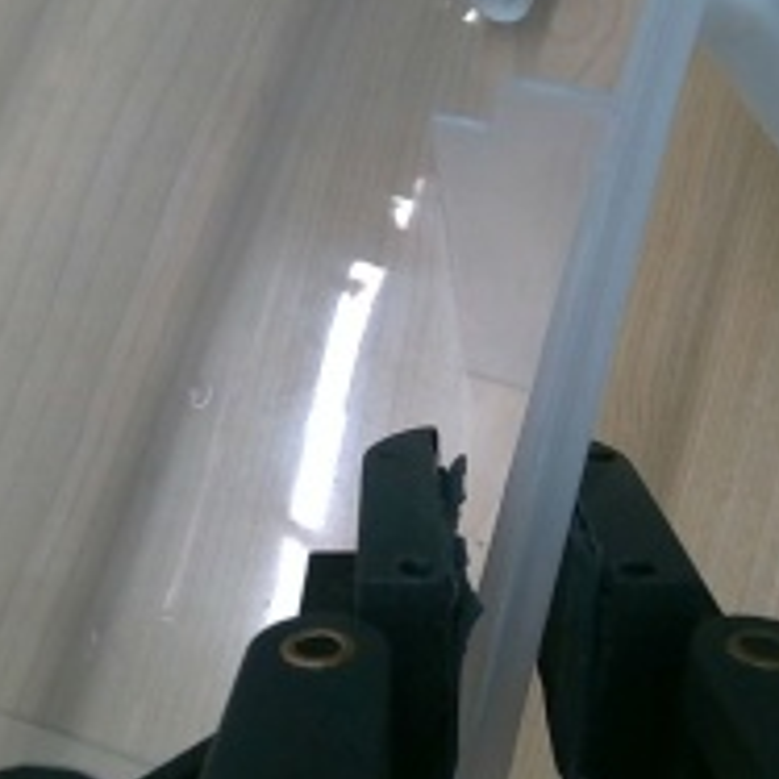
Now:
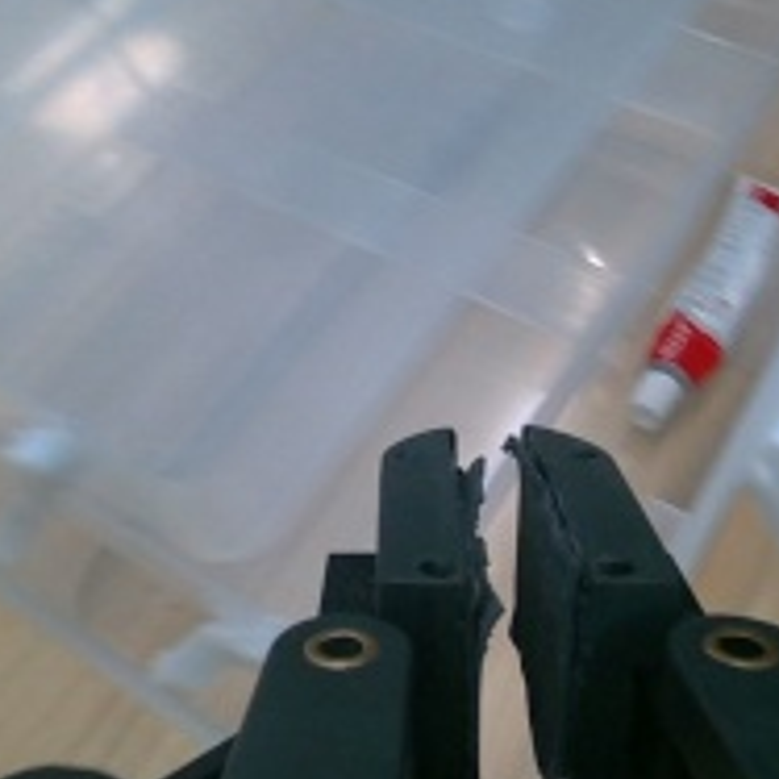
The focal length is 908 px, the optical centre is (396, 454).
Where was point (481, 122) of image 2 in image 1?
out of view
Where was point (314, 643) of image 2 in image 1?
on the gripper
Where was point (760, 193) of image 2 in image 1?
out of view
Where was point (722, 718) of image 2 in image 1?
on the gripper
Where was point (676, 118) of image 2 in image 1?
out of view
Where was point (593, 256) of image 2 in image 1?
out of view
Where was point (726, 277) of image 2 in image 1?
out of view
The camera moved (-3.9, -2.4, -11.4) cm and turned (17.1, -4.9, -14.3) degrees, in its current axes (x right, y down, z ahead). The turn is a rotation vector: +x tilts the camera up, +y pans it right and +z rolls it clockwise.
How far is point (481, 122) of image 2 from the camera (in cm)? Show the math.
Same point in image 1: out of view, so can't triangulate
Depth by eye ≈ 42.4 cm
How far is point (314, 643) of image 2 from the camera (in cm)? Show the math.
Same point in image 1: it moves with the camera, so can't triangulate
Depth by eye ≈ 7.5 cm
